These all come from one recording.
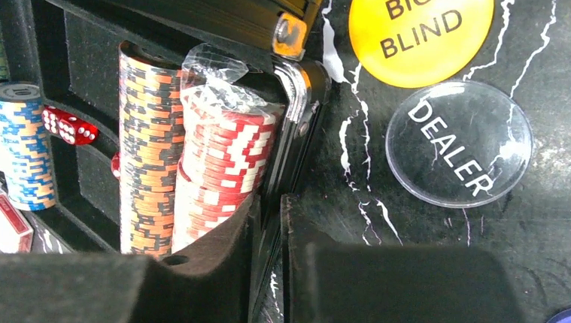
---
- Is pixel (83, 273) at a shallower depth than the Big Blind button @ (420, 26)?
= Yes.
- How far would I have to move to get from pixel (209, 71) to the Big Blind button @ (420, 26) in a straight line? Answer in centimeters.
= 7.8
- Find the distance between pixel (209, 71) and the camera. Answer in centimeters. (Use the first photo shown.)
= 12.1
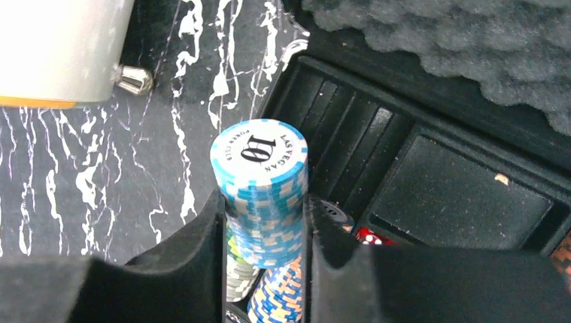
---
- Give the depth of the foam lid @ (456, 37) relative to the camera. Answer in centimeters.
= 15.0
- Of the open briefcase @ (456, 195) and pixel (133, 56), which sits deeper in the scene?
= pixel (133, 56)
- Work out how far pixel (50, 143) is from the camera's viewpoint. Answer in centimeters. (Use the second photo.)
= 34.9
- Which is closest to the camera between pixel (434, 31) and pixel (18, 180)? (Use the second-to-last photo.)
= pixel (434, 31)
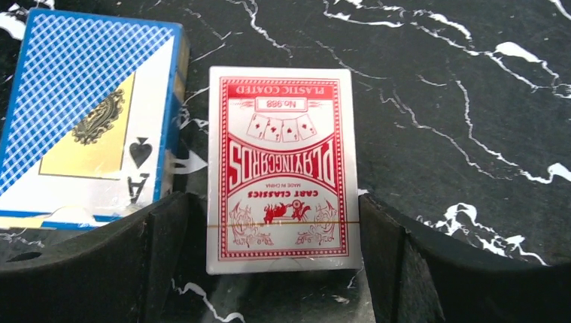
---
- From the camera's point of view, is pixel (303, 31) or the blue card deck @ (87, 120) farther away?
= pixel (303, 31)
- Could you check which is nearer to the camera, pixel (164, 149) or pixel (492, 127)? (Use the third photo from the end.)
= pixel (492, 127)
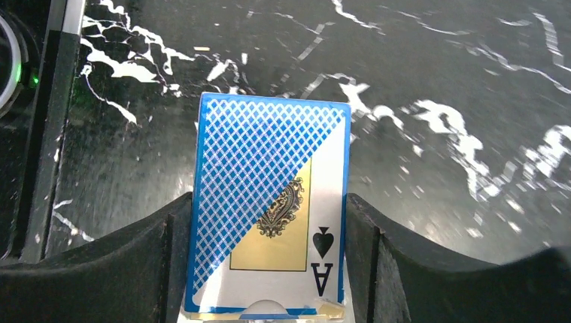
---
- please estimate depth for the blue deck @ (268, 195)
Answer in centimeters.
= 13.4
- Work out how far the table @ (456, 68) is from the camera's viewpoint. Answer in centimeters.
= 18.4
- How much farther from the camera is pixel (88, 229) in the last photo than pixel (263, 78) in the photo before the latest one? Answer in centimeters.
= 2.9
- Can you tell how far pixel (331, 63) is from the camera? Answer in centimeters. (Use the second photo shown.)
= 21.0
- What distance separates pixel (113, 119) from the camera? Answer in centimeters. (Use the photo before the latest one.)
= 13.5
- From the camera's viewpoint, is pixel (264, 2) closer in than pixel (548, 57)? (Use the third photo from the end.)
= No.
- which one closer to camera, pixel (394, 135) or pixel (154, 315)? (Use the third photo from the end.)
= pixel (154, 315)
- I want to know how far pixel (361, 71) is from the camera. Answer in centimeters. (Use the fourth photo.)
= 18.2
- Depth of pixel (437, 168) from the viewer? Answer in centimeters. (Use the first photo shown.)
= 13.2
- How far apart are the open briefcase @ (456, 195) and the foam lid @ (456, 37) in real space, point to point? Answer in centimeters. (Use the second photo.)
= 11.2
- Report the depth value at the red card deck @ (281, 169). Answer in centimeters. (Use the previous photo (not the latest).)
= 14.0
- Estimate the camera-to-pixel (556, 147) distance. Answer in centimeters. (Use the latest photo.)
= 18.4
